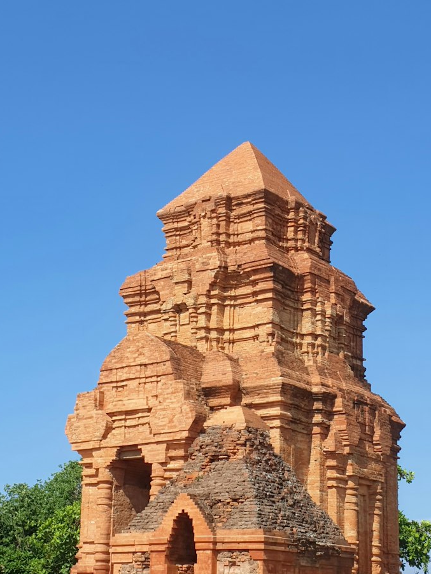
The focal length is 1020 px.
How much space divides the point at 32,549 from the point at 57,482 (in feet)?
20.3

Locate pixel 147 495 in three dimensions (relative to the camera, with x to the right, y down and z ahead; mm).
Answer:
(-1792, 5498, 26890)

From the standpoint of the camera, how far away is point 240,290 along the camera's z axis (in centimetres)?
2765

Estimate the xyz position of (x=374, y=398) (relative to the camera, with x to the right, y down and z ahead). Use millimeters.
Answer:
(4440, 3127, 28376)

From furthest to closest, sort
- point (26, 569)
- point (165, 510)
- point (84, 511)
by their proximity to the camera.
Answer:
point (26, 569) → point (84, 511) → point (165, 510)

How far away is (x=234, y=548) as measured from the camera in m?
19.8

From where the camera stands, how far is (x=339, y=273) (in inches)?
1158

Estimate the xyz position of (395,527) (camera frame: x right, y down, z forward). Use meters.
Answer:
(4.99, 6.67, 28.14)

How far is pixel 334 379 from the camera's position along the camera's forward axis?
88.8 ft

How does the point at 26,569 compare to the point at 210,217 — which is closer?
the point at 210,217

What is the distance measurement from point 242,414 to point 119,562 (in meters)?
4.27

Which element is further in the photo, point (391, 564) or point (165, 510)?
point (391, 564)

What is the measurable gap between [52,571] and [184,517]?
15951 millimetres

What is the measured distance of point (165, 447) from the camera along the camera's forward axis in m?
24.3

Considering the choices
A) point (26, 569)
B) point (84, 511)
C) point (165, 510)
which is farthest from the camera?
point (26, 569)

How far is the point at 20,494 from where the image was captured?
130 feet

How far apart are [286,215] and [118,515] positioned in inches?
385

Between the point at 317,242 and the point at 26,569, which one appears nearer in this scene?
the point at 317,242

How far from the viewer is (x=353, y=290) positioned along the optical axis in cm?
2963

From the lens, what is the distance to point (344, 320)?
28.8 meters

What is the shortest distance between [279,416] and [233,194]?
24.2 feet

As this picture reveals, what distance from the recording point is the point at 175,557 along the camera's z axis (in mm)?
20896

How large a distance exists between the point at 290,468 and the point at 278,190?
9.52m
